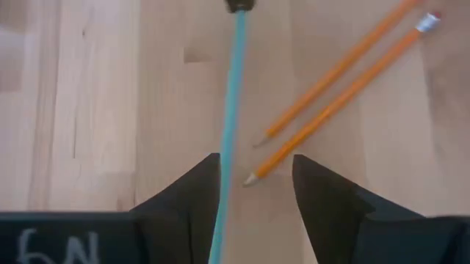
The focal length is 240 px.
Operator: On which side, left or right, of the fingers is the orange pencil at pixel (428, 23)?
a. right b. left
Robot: a. right
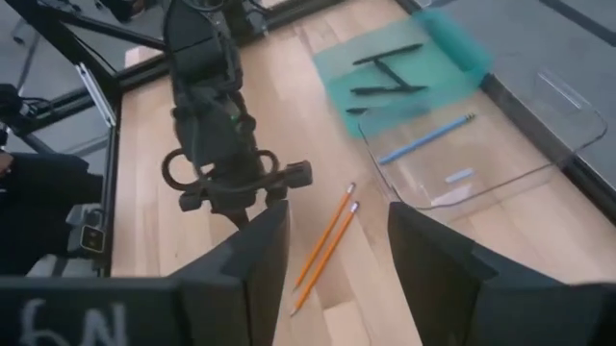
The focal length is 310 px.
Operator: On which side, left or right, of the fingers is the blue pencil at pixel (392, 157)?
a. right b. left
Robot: a. right
